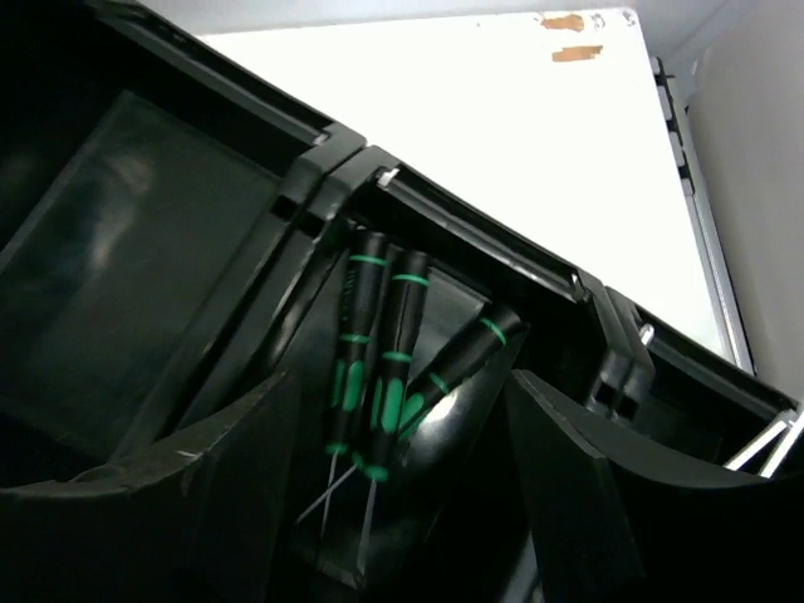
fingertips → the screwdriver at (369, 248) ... 0.083 m
